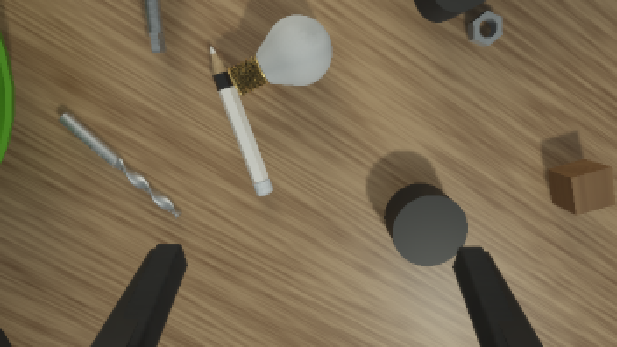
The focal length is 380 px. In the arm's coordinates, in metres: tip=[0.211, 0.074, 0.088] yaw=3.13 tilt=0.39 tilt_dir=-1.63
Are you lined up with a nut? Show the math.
Nut: pixel (493, 23)
Where the gripper would land: (318, 168)
Error right in the picture ≈ 0.098 m
Error up in the picture ≈ 0.085 m
Picture right, in the arm's axes = (cos(yaw), sin(yaw)) = (cos(3.13), sin(3.13)) = (-1.000, 0.012)
Picture up, in the arm's axes = (-sin(yaw), cos(yaw)) = (-0.012, -1.000)
Move = error right * picture right + error up * picture up = 0.098 * (-1.000, 0.012) + 0.085 * (-0.012, -1.000) = (-0.099, -0.084) m
Goal = tip + move = (0.211, 0.074) + (-0.099, -0.084) = (0.112, -0.010) m
Length of the move = sqrt((-0.099)^2 + (-0.084)^2) = 0.130 m
Lined up (within 0.02 m)? 0.130 >= 0.02, so no
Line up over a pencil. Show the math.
Pencil: pixel (241, 127)
Where the gripper would land: (318, 168)
Error right in the picture ≈ -0.045 m
Error up in the picture ≈ 0.025 m
Picture right, in the arm's axes = (cos(yaw), sin(yaw)) = (cos(3.13), sin(3.13)) = (-1.000, 0.012)
Picture up, in the arm's axes = (-sin(yaw), cos(yaw)) = (-0.012, -1.000)
Move = error right * picture right + error up * picture up = -0.045 * (-1.000, 0.012) + 0.025 * (-0.012, -1.000) = (0.045, -0.026) m
Goal = tip + move = (0.211, 0.074) + (0.045, -0.026) = (0.256, 0.048) m
Length of the move = sqrt(0.045^2 + (-0.026)^2) = 0.052 m
Lined up before the move (within 0.02 m)? 0.052 >= 0.02, so no
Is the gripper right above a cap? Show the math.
Cap: pixel (425, 225)
Where the gripper would land: (318, 168)
Error right in the picture ≈ 0.061 m
Error up in the picture ≈ -0.027 m
Picture right, in the arm's axes = (cos(yaw), sin(yaw)) = (cos(3.13), sin(3.13)) = (-1.000, 0.012)
Picture up, in the arm's axes = (-sin(yaw), cos(yaw)) = (-0.012, -1.000)
Move = error right * picture right + error up * picture up = 0.061 * (-1.000, 0.012) + (-0.027) * (-0.012, -1.000) = (-0.061, 0.028) m
Goal = tip + move = (0.211, 0.074) + (-0.061, 0.028) = (0.150, 0.102) m
Length of the move = sqrt((-0.061)^2 + 0.028^2) = 0.067 m
Lined up (within 0.02 m)? 0.067 >= 0.02, so no
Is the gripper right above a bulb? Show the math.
Bulb: pixel (286, 56)
Where the gripper would land: (318, 168)
Error right in the picture ≈ -0.017 m
Error up in the picture ≈ 0.063 m
Picture right, in the arm's axes = (cos(yaw), sin(yaw)) = (cos(3.13), sin(3.13)) = (-1.000, 0.012)
Picture up, in the arm's axes = (-sin(yaw), cos(yaw)) = (-0.012, -1.000)
Move = error right * picture right + error up * picture up = -0.017 * (-1.000, 0.012) + 0.063 * (-0.012, -1.000) = (0.016, -0.063) m
Goal = tip + move = (0.211, 0.074) + (0.016, -0.063) = (0.227, 0.011) m
Length of the move = sqrt(0.016^2 + (-0.063)^2) = 0.065 m
Lined up (within 0.02 m)? 0.065 >= 0.02, so no
